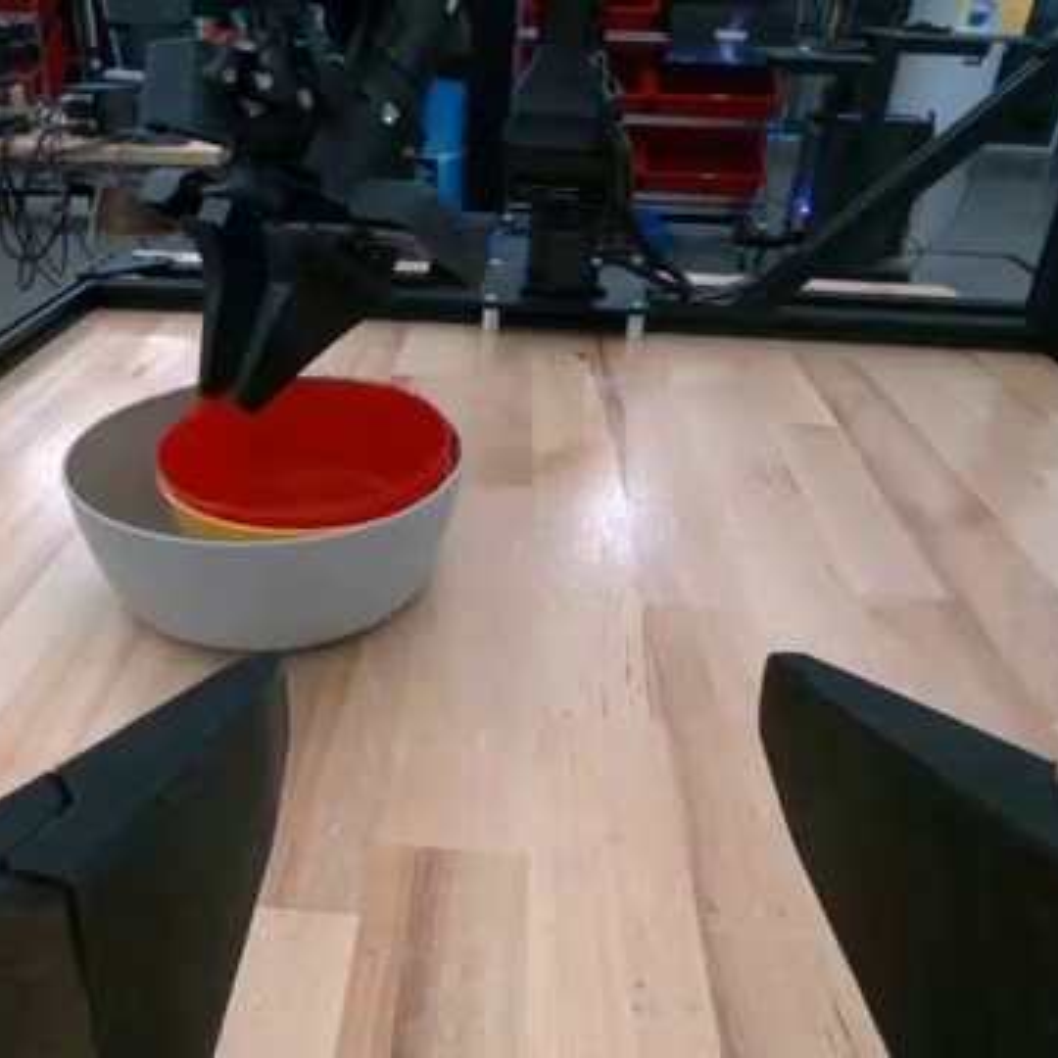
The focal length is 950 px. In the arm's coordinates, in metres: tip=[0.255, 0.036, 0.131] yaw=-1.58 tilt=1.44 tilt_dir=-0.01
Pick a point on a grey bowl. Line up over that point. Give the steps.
Grey bowl: pixel (224, 592)
Where the gripper would land: below the picture
Offset right in the picture ~ -0.086 m
Offset up in the picture ~ 0.193 m
Picture right, in the arm's axes = (cos(yaw), sin(yaw)) = (cos(-1.58), sin(-1.58)) = (-0.009, -1.000)
Picture up, in the arm's axes = (-sin(yaw), cos(yaw)) = (1.000, -0.009)
Move = offset right * picture right + offset up * picture up = -0.086 * (-0.009, -1.000) + 0.193 * (1.000, -0.009) = (0.194, 0.084) m
New position = tip + move = (0.255, 0.036) + (0.194, 0.084) = (0.449, 0.120) m
Length of the move = sqrt(0.194**2 + 0.084**2) = 0.211 m
Lined up already (within 0.02 m)? 0.211 >= 0.02, so no
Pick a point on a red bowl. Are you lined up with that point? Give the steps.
Red bowl: pixel (330, 459)
Where the gripper would land: below the picture
Offset right in the picture ~ -0.061 m
Offset up in the picture ~ 0.300 m
Picture right, in the arm's axes = (cos(yaw), sin(yaw)) = (cos(-1.58), sin(-1.58)) = (-0.009, -1.000)
Picture up, in the arm's axes = (-sin(yaw), cos(yaw)) = (1.000, -0.009)
Move = offset right * picture right + offset up * picture up = -0.061 * (-0.009, -1.000) + 0.300 * (1.000, -0.009) = (0.301, 0.058) m
New position = tip + move = (0.255, 0.036) + (0.301, 0.058) = (0.556, 0.094) m
Length of the move = sqrt(0.301**2 + 0.058**2) = 0.307 m
Lined up (within 0.02 m)? 0.307 >= 0.02, so no
